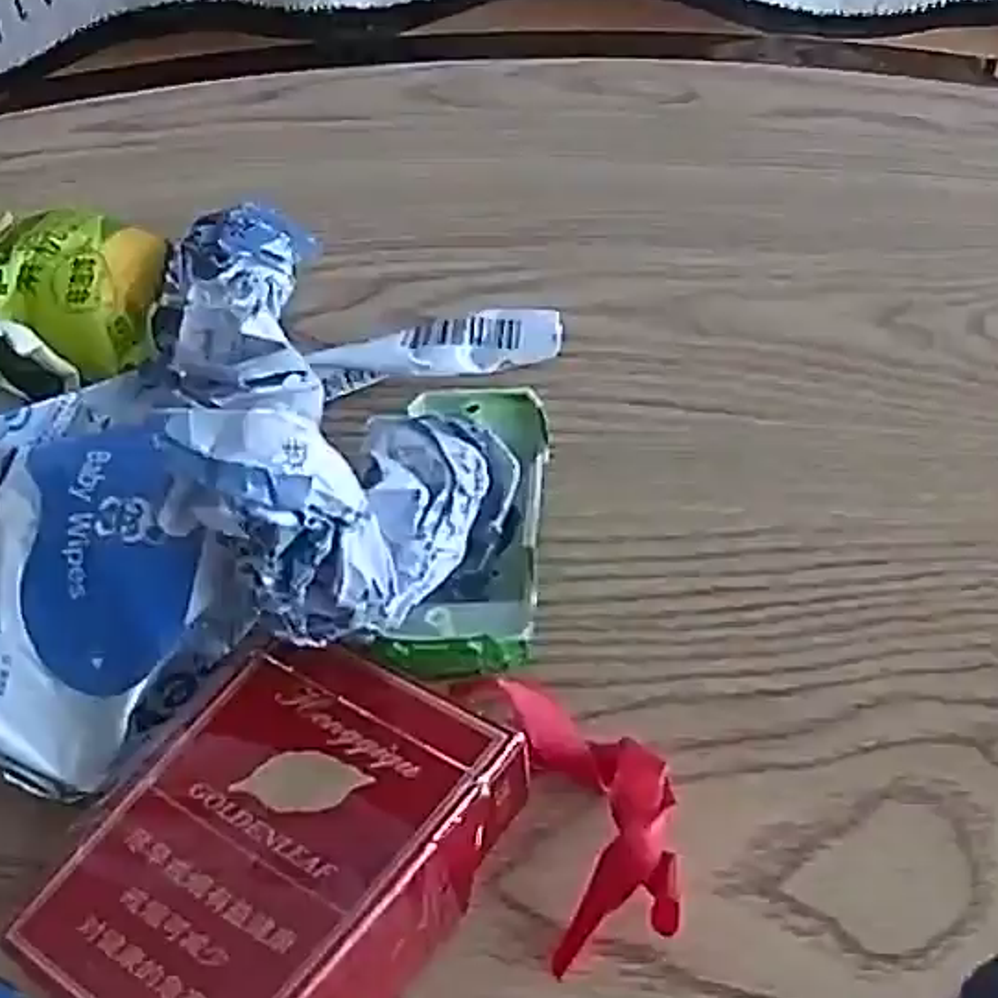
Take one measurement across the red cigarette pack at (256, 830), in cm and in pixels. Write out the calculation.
Actual size ≈ 6.1 cm
Endpoints: (161, 749), (420, 971)
Size in the image = √((420 − 161)² + (971 − 749)²) = 341 px
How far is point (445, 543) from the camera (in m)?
0.215
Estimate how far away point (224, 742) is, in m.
0.200
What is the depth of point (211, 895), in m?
0.183
